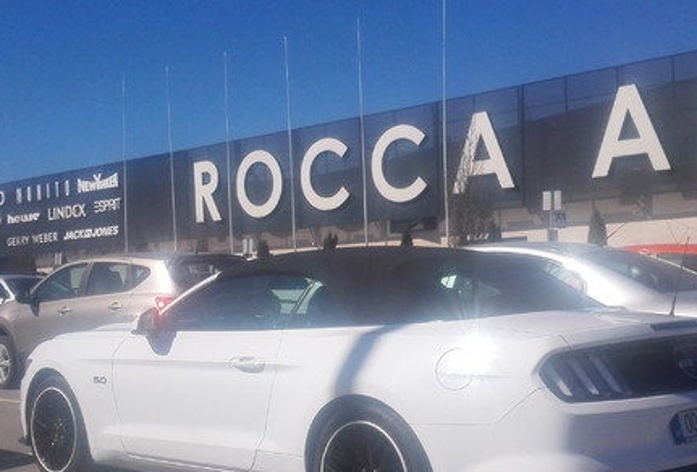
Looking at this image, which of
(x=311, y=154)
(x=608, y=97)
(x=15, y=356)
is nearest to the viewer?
(x=15, y=356)

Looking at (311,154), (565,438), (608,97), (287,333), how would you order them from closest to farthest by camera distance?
(565,438) → (287,333) → (608,97) → (311,154)

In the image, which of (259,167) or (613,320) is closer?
(613,320)

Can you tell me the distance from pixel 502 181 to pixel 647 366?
115ft

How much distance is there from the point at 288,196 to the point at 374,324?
134ft

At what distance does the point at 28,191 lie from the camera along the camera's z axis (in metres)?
61.4

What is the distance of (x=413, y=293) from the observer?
5.90 m

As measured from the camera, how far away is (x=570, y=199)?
3894 centimetres

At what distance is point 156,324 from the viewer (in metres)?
6.84

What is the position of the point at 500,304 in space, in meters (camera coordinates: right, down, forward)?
(0.84, 0.38, 6.16)

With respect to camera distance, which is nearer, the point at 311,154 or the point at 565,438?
the point at 565,438

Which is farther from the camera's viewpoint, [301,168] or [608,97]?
[301,168]

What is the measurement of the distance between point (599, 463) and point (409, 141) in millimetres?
37514

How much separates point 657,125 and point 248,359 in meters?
32.1

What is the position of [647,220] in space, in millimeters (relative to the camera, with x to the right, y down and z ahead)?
(9850, -501, 36683)

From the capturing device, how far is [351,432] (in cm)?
559

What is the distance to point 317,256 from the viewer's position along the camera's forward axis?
6501mm

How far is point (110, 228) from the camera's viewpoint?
5517 centimetres

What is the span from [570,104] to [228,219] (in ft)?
56.3

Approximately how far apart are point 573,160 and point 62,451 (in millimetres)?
32721

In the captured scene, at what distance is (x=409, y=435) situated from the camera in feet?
17.4

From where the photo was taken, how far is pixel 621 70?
3687 cm

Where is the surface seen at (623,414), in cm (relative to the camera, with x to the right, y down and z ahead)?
(125, 81, 502)
